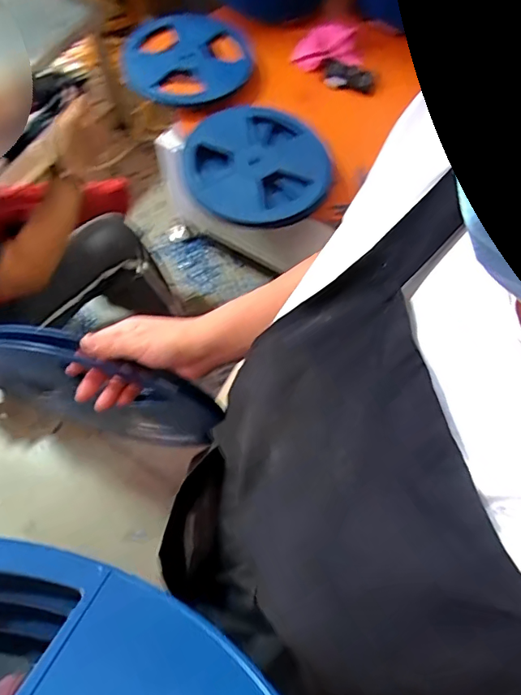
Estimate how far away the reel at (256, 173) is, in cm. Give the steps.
Opposite edges: (182, 166), (333, 166)
Physical size ≈ 32.0 cm
Size in the image = 333 - 182 = 151 px
Focal length ≈ 490 px
Distance from the camera = focal length · physical size / size in the image = 490 · 32.0 / 151 = 103.8 cm
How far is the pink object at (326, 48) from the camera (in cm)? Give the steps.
Opposite edges: (291, 60), (361, 61)
Physical size ≈ 17.7 cm
Size in the image = √((361 - 291)² + (61 - 60)²) = 70 px
Distance from the camera = focal length · physical size / size in the image = 490 · 17.7 / 70 = 123.9 cm
